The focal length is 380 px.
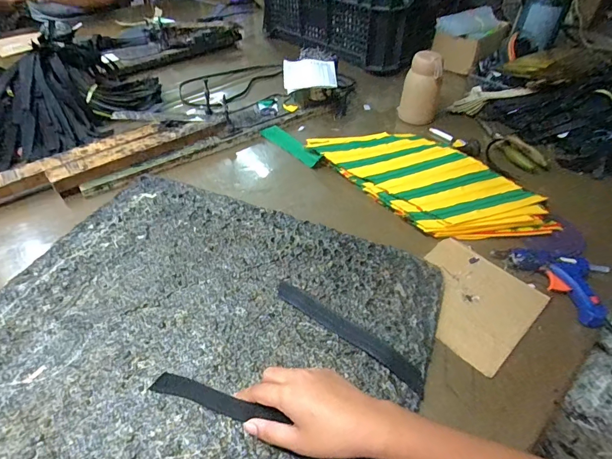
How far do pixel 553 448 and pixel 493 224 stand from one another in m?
0.382

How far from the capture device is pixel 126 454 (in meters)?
0.366

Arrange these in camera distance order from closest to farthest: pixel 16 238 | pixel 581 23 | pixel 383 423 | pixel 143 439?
pixel 383 423 → pixel 143 439 → pixel 16 238 → pixel 581 23

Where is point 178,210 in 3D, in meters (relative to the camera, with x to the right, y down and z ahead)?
(-0.205, -0.031, 0.613)

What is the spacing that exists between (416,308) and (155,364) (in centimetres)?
32.0

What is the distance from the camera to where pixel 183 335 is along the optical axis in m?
0.456

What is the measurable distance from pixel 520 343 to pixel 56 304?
0.582 meters

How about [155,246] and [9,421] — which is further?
[155,246]

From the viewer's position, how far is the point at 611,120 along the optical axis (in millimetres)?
741

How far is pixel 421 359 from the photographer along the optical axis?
444 mm

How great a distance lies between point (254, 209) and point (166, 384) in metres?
0.294

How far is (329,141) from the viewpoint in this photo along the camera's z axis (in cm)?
73.8

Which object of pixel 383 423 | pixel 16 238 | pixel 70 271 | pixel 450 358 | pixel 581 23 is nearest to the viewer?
pixel 383 423

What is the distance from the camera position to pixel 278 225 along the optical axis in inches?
23.15

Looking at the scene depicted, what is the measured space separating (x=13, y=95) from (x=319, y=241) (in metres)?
0.639

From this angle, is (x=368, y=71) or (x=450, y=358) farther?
(x=368, y=71)

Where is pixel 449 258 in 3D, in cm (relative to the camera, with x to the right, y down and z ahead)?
(21.0, 4.3, 56.1)

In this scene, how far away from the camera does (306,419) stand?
1.086ft

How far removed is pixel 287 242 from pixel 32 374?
338 mm

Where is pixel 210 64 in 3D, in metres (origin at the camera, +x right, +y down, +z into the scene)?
(-0.287, -0.497, 1.139)

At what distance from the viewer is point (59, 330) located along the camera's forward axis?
45.7 centimetres

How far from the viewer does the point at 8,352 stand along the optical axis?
0.438 metres

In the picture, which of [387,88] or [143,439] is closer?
[143,439]
